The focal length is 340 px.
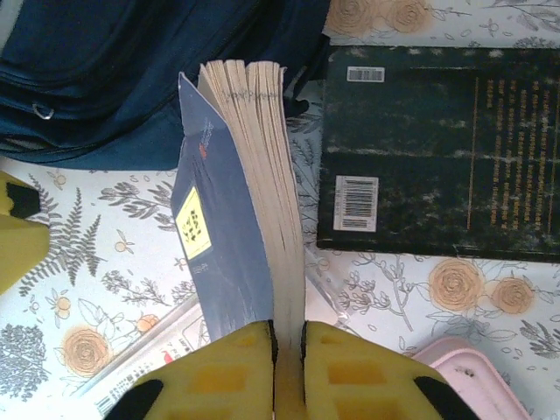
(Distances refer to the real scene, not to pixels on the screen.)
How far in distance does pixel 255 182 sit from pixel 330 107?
0.173 metres

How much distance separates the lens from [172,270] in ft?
0.872

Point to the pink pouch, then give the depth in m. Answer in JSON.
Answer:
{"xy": [477, 377], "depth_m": 0.220}

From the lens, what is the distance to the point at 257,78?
0.087m

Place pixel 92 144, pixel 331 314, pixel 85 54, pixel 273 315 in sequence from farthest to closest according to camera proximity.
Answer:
pixel 331 314
pixel 92 144
pixel 85 54
pixel 273 315

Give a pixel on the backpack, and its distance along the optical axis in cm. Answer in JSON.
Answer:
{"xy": [132, 71], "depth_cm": 20.3}

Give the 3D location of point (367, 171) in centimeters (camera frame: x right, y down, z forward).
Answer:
(5.9, -2.7, 23.9)

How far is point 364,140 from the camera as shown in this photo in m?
0.239

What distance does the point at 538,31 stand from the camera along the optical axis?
0.245m

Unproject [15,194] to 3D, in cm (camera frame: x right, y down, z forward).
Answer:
(-14.5, -0.8, 18.4)

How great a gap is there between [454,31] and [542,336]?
23.1cm

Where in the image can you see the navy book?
(232, 263)

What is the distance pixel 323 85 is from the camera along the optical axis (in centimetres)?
25.3

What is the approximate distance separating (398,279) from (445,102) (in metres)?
0.130

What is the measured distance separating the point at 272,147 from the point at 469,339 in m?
0.241

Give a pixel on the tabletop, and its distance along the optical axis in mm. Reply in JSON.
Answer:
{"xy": [490, 298], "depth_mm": 247}

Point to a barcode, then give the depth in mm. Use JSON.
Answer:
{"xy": [356, 204], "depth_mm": 240}

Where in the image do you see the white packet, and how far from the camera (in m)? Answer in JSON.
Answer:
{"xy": [153, 346], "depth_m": 0.263}

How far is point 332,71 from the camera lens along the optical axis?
0.240 metres

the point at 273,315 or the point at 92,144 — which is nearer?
the point at 273,315

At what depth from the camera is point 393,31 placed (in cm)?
25.3

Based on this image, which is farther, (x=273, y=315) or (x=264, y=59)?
(x=264, y=59)

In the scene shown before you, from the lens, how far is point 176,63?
7.62 inches
